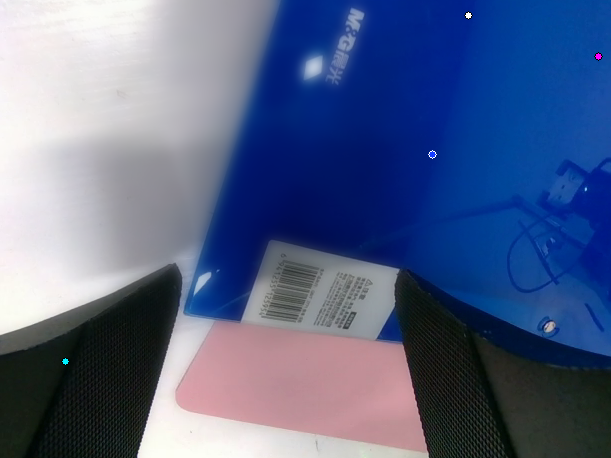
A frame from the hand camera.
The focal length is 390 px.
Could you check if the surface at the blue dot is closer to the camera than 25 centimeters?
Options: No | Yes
Yes
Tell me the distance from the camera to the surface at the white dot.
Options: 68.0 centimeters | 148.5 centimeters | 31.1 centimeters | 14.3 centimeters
14.3 centimeters
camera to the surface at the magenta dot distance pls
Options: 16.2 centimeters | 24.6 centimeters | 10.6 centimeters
16.2 centimeters
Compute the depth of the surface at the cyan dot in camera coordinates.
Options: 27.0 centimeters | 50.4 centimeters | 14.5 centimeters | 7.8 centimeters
7.8 centimeters
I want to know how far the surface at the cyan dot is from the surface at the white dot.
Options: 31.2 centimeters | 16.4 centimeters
16.4 centimeters
